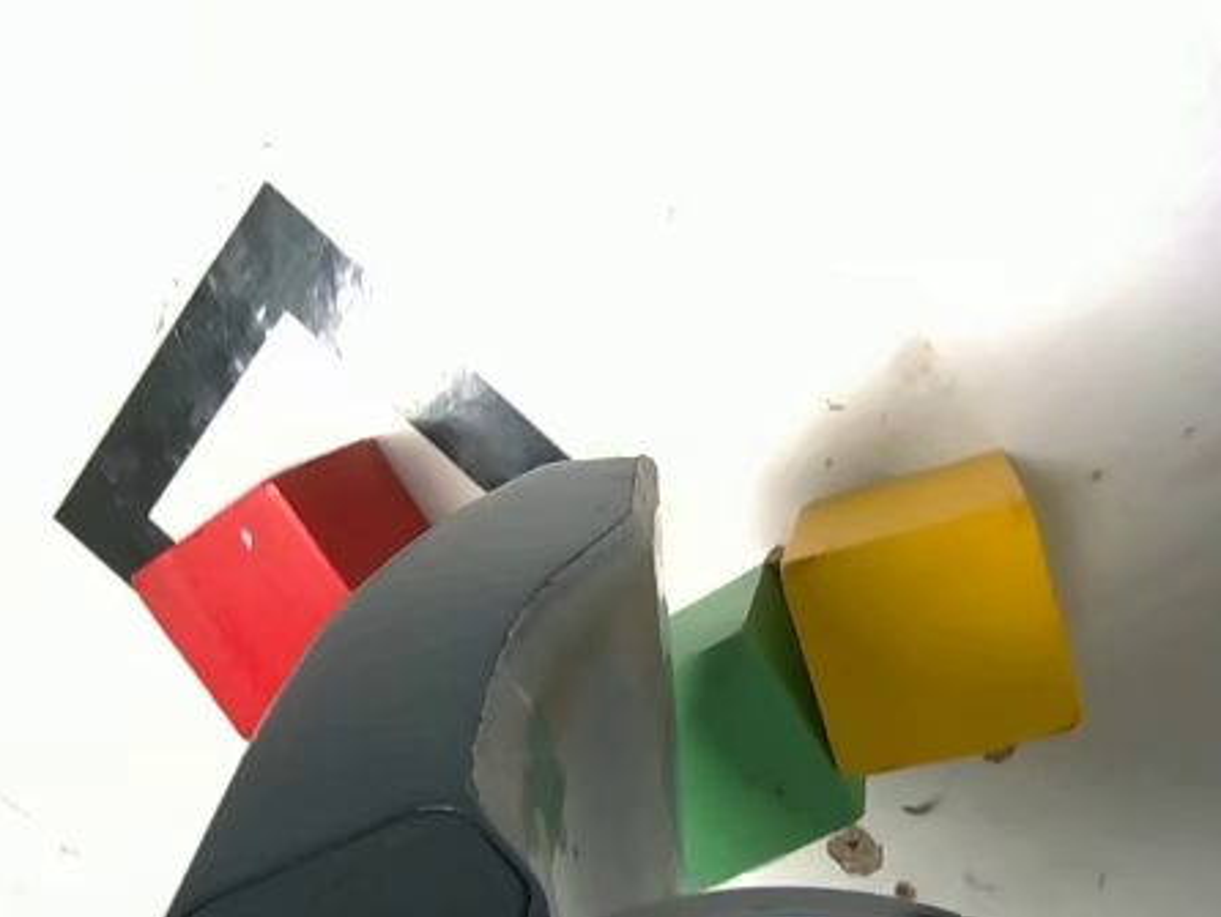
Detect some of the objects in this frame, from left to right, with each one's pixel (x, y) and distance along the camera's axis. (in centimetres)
red cube: [242, 598]; 19.7 cm
green block: [759, 781]; 18.5 cm
yellow cube: [929, 622]; 17.2 cm

